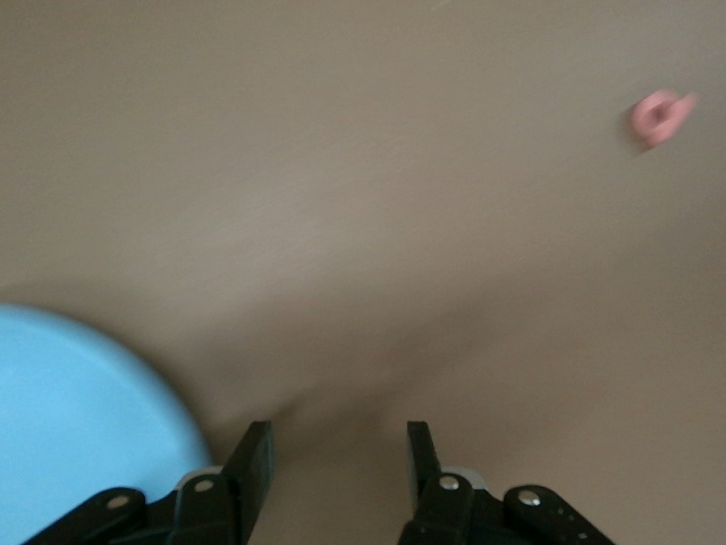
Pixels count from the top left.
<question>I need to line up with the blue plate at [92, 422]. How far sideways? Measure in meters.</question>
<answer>About 0.112 m left, I think.</answer>
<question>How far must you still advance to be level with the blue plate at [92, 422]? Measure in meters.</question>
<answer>That'd be 0.029 m.</answer>
